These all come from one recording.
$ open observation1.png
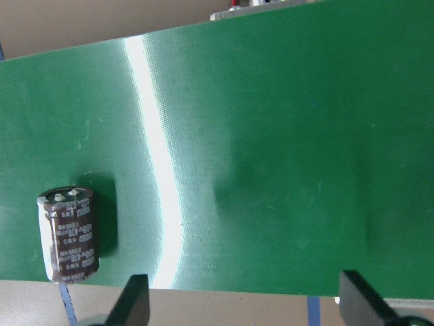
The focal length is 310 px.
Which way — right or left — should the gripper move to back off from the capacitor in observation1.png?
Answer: Right.
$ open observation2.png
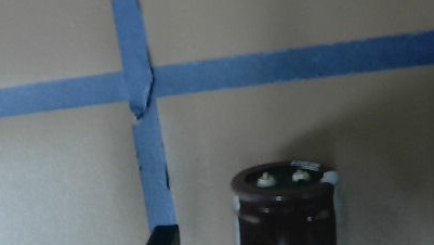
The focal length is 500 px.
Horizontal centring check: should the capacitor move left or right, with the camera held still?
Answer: Left.
